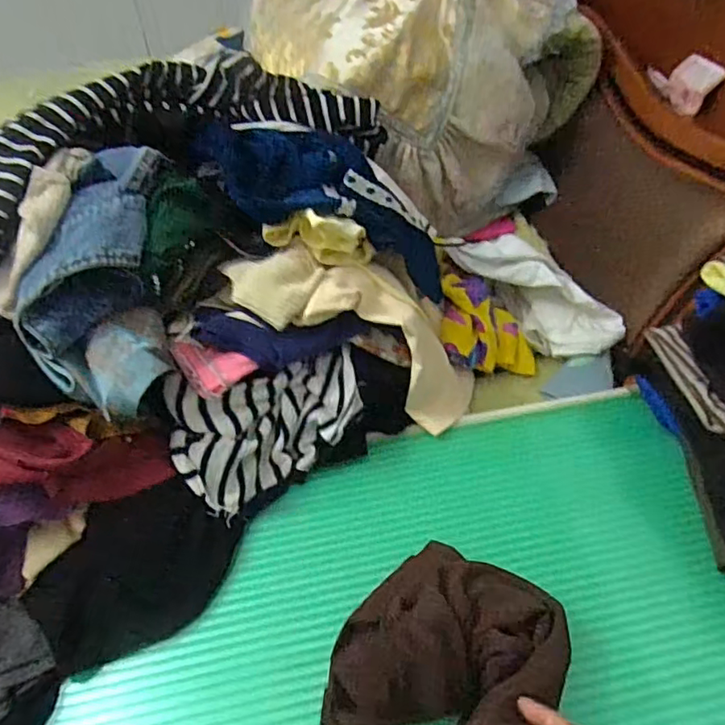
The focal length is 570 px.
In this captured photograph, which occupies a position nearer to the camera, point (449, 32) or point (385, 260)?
point (385, 260)

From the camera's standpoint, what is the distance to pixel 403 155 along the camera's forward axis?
2.948 ft

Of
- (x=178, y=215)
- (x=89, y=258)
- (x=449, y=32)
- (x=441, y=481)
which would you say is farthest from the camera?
(x=449, y=32)

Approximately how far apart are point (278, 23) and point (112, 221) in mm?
610

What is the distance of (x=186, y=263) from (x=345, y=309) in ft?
0.582

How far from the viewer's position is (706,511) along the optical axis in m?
0.597

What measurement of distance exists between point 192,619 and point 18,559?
0.577 feet

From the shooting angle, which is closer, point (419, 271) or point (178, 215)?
point (178, 215)

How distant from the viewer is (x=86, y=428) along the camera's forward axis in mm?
557

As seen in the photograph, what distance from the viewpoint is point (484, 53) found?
0.827 m

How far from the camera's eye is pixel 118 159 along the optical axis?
1.974 ft

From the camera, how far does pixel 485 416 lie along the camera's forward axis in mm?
716

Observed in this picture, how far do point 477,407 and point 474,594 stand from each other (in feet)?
0.979

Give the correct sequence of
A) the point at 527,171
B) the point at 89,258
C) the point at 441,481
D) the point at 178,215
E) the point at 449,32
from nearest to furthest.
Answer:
the point at 89,258, the point at 178,215, the point at 441,481, the point at 449,32, the point at 527,171

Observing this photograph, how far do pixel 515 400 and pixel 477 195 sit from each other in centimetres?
37.1

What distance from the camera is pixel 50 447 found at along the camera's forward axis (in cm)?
54.4

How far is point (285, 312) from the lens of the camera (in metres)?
0.602

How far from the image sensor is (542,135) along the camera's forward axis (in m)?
0.965

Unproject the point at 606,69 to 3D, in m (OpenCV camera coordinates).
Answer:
(0.388, -0.465, 0.905)

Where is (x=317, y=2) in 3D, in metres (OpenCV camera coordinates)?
(-0.071, -0.567, 0.900)

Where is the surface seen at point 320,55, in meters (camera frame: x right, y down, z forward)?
(-0.062, -0.450, 0.836)

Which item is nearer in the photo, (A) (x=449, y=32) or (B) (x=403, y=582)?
(B) (x=403, y=582)

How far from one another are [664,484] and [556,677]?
25.7 centimetres
